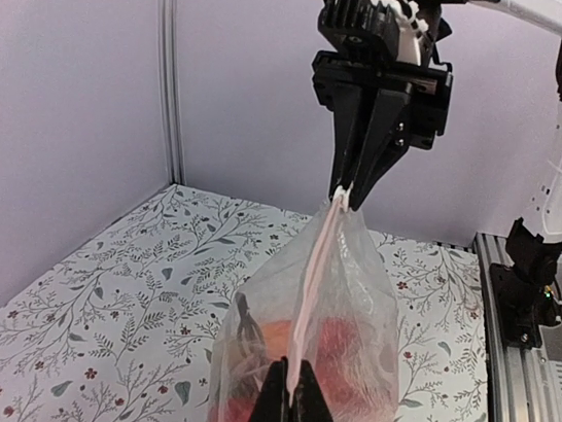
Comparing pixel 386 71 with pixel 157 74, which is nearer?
pixel 386 71

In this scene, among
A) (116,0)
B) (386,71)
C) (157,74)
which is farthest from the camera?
(157,74)

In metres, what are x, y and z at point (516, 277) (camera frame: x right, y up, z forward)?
(0.364, -0.107, 0.456)

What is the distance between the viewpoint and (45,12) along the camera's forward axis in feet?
1.357

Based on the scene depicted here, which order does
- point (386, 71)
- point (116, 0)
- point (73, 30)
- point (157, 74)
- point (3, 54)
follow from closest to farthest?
point (386, 71) < point (3, 54) < point (73, 30) < point (116, 0) < point (157, 74)

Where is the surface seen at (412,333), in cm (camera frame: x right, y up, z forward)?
(18.3, -17.5, 45.2)

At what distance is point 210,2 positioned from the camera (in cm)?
64.3

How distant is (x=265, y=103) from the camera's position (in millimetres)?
709

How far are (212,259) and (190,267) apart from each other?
4.1cm

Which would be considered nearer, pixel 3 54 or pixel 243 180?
pixel 3 54

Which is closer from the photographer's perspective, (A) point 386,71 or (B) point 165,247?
(A) point 386,71

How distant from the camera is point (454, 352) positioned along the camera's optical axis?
1.368 feet

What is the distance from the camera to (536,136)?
0.544 m

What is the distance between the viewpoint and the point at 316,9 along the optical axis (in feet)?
1.919

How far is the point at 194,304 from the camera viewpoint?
0.495m

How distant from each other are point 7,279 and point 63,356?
200mm

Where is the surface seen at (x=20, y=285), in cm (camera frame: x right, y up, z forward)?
(-45.1, -13.3, 48.4)

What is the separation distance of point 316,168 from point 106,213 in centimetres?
45.5

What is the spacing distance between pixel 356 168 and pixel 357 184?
1.6cm

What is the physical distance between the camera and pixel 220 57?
69.3 centimetres

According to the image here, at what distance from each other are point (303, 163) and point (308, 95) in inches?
5.77

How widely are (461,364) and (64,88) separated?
0.750 meters

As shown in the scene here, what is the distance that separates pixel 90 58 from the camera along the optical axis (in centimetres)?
53.6
